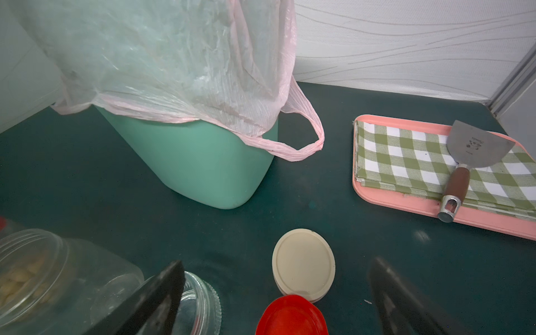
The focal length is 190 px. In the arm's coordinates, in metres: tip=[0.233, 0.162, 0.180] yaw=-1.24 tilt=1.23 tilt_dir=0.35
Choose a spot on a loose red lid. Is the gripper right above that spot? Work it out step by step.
Loose red lid: pixel (291, 316)
Going straight down, the gripper lands at: (282, 316)
Offset right in the image ≈ 0.010 m
Offset up in the image ≈ 0.000 m
Image right, in the arm's axes = (cos(yaw), sin(yaw)) = (cos(-1.24), sin(-1.24)) = (0.325, -0.946)
Image up, in the arm's axes = (-sin(yaw), cos(yaw)) = (0.946, 0.325)
Move = offset right × image right + offset up × image up = 0.010 × (0.325, -0.946) + 0.000 × (0.946, 0.325) = (0.003, -0.009) m
Goal = tip + move = (0.233, 0.162) + (0.003, -0.009) = (0.236, 0.153) m
Length of the move = √(0.003² + (-0.009)²) = 0.009 m
Lined up (within 0.02 m)? 0.009 < 0.02, so yes
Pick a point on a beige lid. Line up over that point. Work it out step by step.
Beige lid: pixel (304, 264)
Going straight down, the gripper lands at: (282, 316)
Offset right in the image ≈ 0.029 m
Offset up in the image ≈ 0.050 m
Image right, in the arm's axes = (cos(yaw), sin(yaw)) = (cos(-1.24), sin(-1.24)) = (0.325, -0.946)
Image up, in the arm's axes = (-sin(yaw), cos(yaw)) = (0.946, 0.325)
Move = offset right × image right + offset up × image up = 0.029 × (0.325, -0.946) + 0.050 × (0.946, 0.325) = (0.057, -0.011) m
Goal = tip + move = (0.233, 0.162) + (0.057, -0.011) = (0.290, 0.151) m
Length of the move = √(0.057² + (-0.011)²) = 0.058 m
Lined up before the move (within 0.02 m)? 0.058 ≥ 0.02, so no
